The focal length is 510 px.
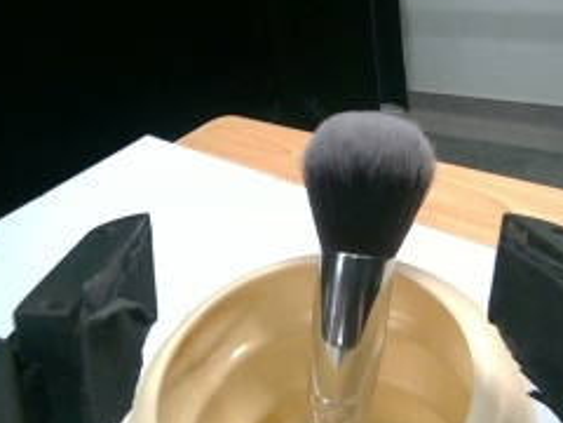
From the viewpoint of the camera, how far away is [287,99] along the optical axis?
50.10 inches

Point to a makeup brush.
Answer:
[355,297]

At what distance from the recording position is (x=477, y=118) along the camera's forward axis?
1697 mm

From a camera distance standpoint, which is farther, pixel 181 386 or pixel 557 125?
pixel 557 125

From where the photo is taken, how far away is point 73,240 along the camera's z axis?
0.394 meters

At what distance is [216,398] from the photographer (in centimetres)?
15.2

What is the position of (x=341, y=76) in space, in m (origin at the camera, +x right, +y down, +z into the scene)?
(0.154, -0.347, 1.328)

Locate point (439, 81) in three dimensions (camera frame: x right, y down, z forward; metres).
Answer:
(0.542, -0.446, 1.764)

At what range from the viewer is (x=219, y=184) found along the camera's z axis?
0.419 metres

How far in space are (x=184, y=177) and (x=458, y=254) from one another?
24.3 centimetres

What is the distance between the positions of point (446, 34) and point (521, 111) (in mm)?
341

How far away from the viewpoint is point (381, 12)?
1719 millimetres

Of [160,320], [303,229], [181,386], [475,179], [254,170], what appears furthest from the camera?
[254,170]

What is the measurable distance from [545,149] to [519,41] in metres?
0.323

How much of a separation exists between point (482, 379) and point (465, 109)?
5.773 feet

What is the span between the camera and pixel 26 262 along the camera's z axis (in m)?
0.382

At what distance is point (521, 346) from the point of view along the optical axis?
0.099 meters

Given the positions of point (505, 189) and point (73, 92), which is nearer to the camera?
point (505, 189)
